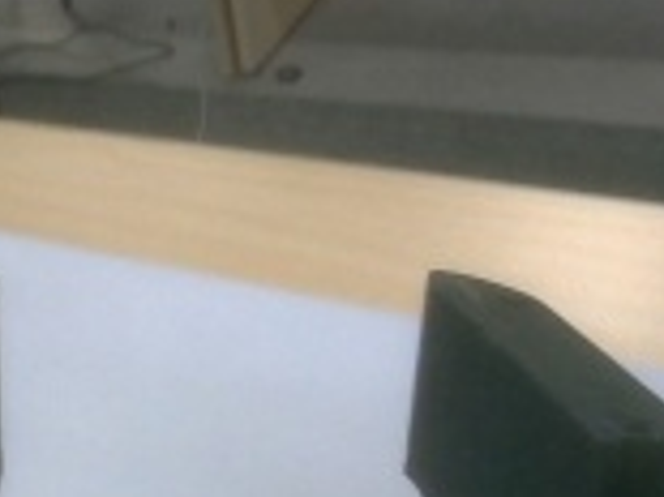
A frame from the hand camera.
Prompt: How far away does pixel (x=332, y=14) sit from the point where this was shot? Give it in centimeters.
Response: 193.7 centimeters.

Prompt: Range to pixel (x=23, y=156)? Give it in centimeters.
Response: 41.2 centimeters.

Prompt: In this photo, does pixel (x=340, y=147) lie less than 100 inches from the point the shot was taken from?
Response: Yes.

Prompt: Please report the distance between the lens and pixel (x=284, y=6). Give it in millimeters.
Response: 1858 millimeters.

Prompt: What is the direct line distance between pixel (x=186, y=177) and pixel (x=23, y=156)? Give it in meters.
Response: 0.085 meters.

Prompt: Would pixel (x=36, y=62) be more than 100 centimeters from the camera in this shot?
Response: Yes.

